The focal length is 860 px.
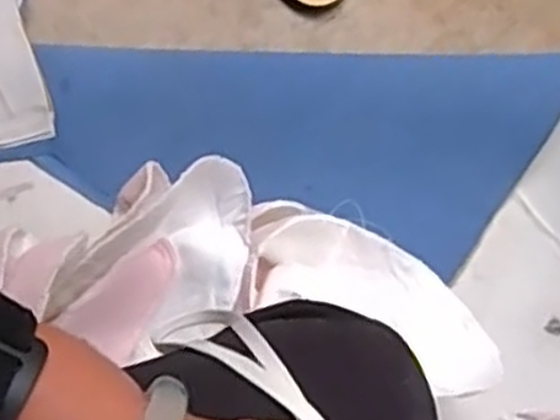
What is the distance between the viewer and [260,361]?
1.323 ft

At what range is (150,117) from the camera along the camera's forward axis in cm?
92.2

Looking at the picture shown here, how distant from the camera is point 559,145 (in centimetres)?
90.4

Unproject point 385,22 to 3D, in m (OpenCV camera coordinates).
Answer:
(0.121, -0.222, 1.016)

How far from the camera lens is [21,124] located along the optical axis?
0.92 m

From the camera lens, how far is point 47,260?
476mm

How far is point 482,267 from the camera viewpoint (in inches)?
35.17

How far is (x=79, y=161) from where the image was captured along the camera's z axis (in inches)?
36.33

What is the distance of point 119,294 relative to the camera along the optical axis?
61.3 cm

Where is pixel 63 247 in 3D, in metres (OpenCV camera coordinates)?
(-0.124, 0.021, 0.485)

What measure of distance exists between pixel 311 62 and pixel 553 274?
0.32 metres

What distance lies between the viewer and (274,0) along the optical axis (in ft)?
3.37

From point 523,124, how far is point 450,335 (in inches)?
9.80

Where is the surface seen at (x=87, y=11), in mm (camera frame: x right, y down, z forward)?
(-237, -242, 1016)
